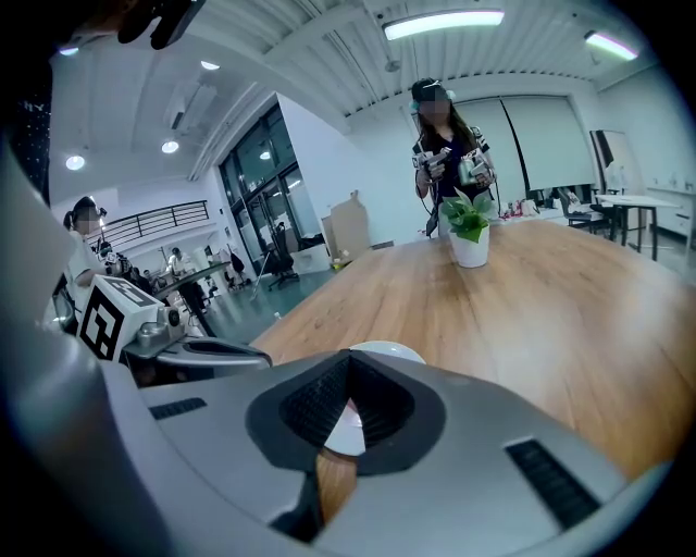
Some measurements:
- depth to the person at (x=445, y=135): 0.62 m
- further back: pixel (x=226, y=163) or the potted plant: pixel (x=226, y=163)
